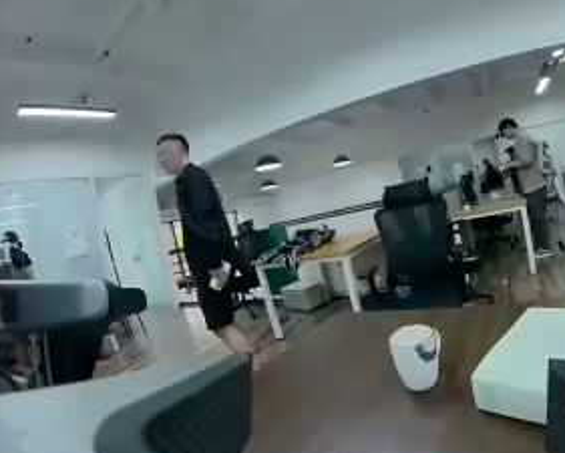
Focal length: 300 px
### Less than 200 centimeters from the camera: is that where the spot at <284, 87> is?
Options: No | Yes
No

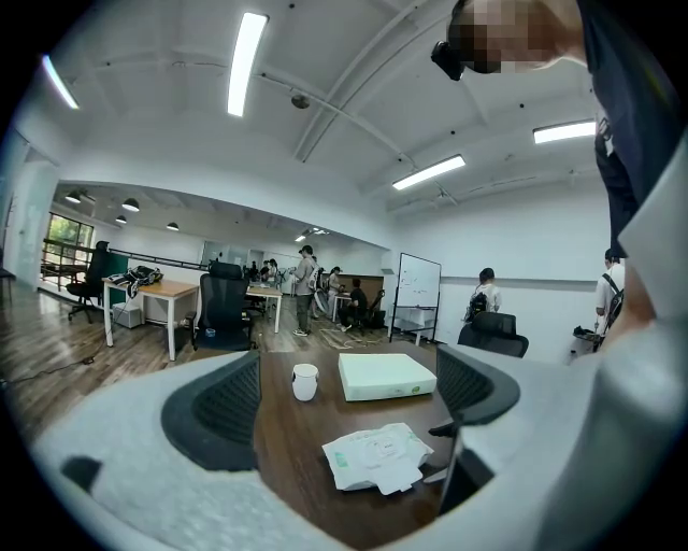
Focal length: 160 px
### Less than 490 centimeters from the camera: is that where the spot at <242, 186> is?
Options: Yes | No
Yes

